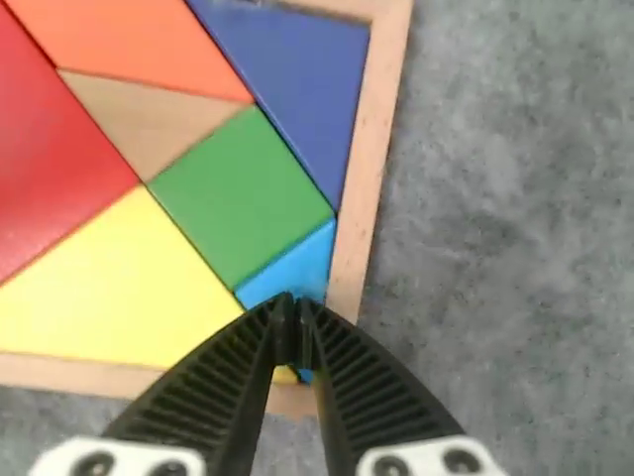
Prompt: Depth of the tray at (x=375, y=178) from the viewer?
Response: 13.1 centimeters

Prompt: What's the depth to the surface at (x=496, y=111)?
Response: 13.3 centimeters

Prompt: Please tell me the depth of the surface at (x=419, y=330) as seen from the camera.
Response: 14.0 centimeters

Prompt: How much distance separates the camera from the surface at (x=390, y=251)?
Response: 13.7 centimeters

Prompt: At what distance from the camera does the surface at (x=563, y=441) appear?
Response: 14.9 centimeters

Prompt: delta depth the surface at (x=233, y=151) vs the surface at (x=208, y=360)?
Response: 3.1 centimeters

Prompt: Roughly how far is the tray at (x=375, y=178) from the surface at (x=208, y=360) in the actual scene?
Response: 6.8 centimeters

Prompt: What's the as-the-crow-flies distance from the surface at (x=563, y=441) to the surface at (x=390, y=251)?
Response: 8.8 centimeters

